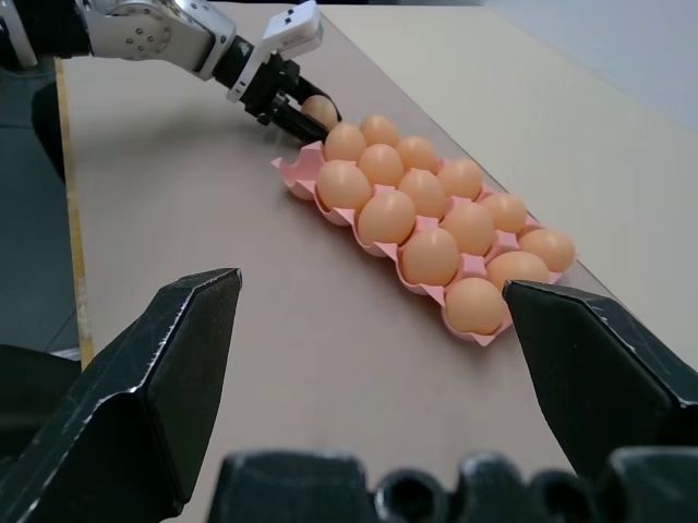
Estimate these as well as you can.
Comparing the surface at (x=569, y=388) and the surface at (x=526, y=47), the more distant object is the surface at (x=526, y=47).
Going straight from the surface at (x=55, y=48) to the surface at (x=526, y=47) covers 73.4 centimeters.
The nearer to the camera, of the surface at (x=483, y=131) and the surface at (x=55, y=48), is the surface at (x=55, y=48).
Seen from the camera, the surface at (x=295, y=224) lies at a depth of 35.2 centimeters.
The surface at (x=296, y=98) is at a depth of 42.4 centimeters.
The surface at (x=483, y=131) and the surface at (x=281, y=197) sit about 27.5 centimeters from each other.
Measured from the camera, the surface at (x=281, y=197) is 37.4 centimeters away.
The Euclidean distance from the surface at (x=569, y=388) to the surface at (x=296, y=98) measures 40.2 centimeters.
